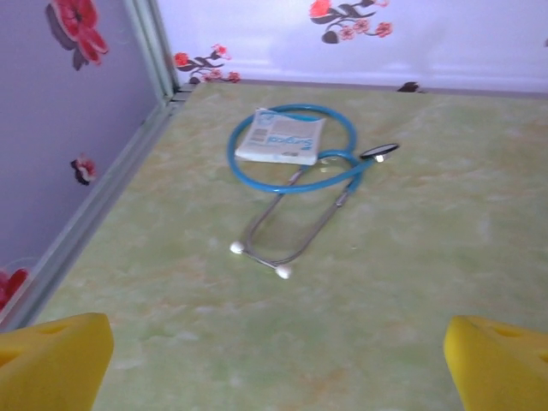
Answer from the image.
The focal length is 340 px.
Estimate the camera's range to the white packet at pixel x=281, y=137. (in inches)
Approx. 16.7 inches.
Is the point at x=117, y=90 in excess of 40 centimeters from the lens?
Yes.
